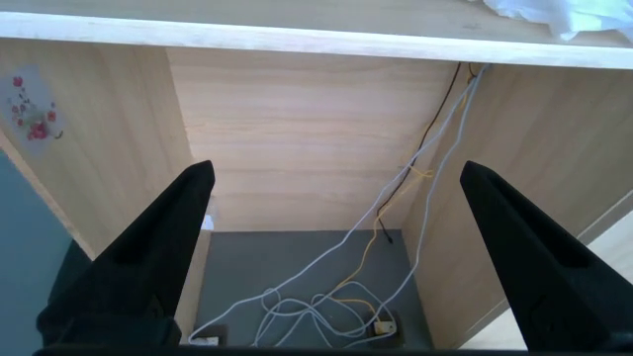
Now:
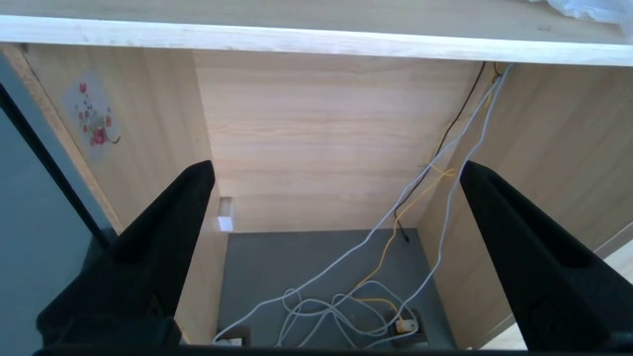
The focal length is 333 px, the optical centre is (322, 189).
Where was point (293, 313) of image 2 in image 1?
[271, 313]
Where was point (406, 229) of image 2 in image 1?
[389, 231]
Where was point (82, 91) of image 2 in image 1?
[17, 85]
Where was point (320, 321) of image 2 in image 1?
[298, 321]
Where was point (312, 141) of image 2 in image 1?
[290, 141]
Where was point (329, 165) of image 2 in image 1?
[309, 165]
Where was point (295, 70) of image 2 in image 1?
[269, 69]
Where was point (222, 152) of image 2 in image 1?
[200, 151]
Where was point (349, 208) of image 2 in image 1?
[331, 208]
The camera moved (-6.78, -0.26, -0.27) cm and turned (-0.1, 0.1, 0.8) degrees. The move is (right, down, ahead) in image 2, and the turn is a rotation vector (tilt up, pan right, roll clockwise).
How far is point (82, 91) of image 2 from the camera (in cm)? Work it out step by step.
In image 1: (17, 85)
Lens distortion: too large to triangulate
Depth ≈ 33.9 cm
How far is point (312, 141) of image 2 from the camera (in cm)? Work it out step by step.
In image 1: (290, 141)
Lens distortion: small
Without the rotation = (290, 141) rotated by (0.1, -0.1, -0.8) degrees = (289, 141)
Disparity in x = 289 - 312 = -23 px
Pixels from centre = 289 - 322 = -33 px
Depth = (focal length * move right - pixels from centre * move ahead) / disparity = (333 * (-6.78) - (-33) * (-0.27)) / (-23) = (-2257.74 - 8.91) / (-23) = -2266.65 / (-23) = 98.5 cm
